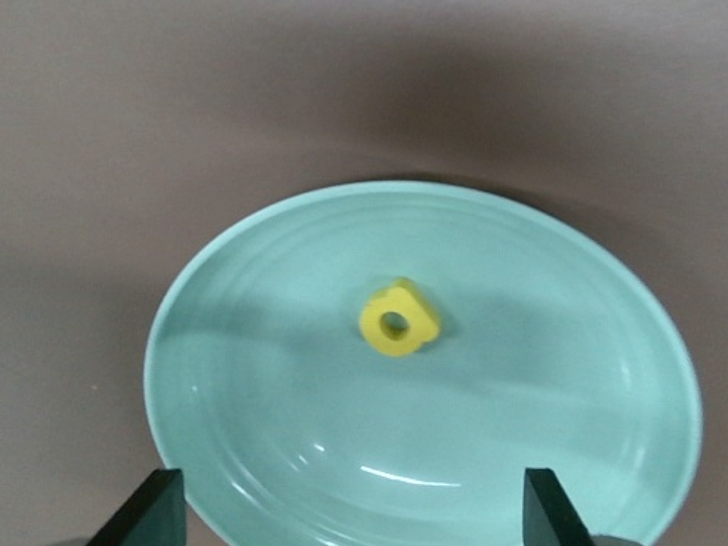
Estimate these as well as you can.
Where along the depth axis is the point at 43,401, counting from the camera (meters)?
0.267 m, roughly.
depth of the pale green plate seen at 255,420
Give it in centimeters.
It's 24.0 cm away.
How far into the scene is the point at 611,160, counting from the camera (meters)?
Looks like 0.176 m.
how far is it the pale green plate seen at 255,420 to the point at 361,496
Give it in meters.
About 0.058 m, straight-line.
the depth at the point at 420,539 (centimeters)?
It's 25.2 cm away.
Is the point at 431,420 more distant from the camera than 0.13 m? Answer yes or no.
Yes
